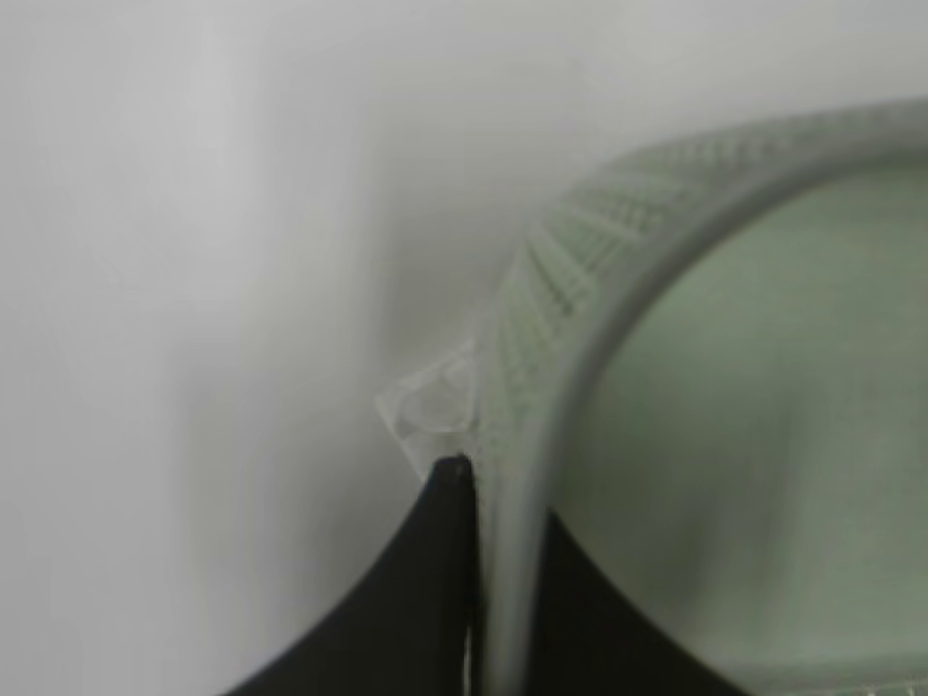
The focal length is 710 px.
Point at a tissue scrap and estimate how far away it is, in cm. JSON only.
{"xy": [428, 413], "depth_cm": 18.2}
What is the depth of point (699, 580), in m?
0.167
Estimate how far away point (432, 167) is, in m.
0.176
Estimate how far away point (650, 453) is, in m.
0.159
